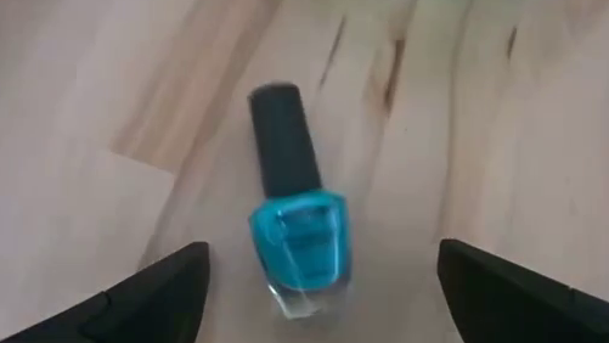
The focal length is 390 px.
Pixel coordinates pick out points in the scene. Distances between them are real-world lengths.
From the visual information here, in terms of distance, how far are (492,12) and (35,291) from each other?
16.9 centimetres

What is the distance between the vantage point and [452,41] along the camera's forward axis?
0.135 m

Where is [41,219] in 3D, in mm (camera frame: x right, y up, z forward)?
(-76, -14, 110)

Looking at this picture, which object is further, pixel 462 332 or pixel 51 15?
pixel 51 15

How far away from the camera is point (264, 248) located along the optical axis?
0.342 feet

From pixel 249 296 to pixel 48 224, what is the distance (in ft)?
0.203

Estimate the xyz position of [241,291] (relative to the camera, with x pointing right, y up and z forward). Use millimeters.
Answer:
(-18, -34, 109)

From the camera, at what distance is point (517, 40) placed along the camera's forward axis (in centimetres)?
13.7

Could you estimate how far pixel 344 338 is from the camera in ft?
0.353

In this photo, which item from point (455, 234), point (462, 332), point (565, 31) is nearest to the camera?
point (462, 332)

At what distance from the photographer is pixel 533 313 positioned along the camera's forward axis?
71 mm

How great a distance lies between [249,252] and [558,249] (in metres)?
0.092

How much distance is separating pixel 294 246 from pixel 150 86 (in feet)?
0.224

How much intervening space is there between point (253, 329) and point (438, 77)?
0.097 meters

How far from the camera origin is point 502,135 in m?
0.127

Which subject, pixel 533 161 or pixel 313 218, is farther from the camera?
pixel 533 161

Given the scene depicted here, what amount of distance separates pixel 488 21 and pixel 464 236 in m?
0.076

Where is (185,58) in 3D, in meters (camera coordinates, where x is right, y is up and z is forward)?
(-0.038, 0.036, 0.127)

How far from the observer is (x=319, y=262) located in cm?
10.3

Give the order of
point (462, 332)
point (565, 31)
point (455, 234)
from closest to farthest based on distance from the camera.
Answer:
point (462, 332), point (455, 234), point (565, 31)

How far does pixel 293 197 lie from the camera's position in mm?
107

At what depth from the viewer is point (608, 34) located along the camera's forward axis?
0.461ft
